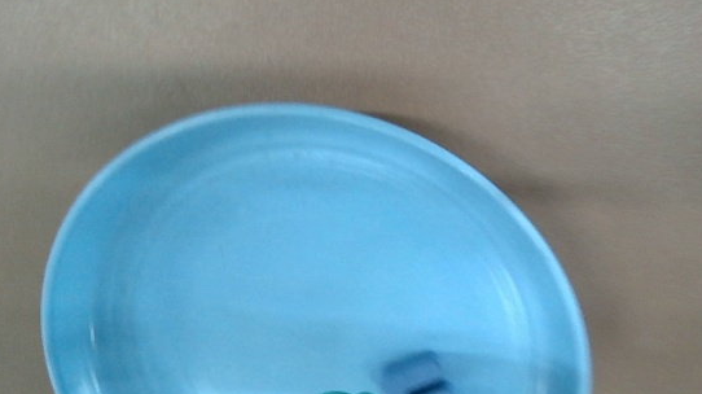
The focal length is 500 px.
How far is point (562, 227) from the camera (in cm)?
17.3
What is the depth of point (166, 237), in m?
0.18
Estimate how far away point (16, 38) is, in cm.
17.6
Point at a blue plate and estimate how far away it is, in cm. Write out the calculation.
Location: (267, 252)
Endpoints: (43, 298), (575, 300)
Size in pixels = √((575 - 43)² + (300 - 298)²) = 532 px
Real size ≈ 18.2 cm
Depth = focal length · real size / size in pixels = 500 · 18.2 / 532 = 17.1 cm
